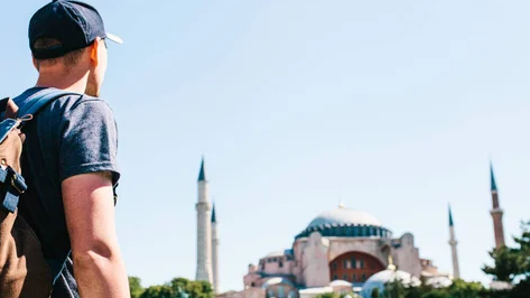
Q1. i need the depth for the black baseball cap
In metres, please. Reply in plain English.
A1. Seen from the camera, the black baseball cap lies at a depth of 1.96 m.

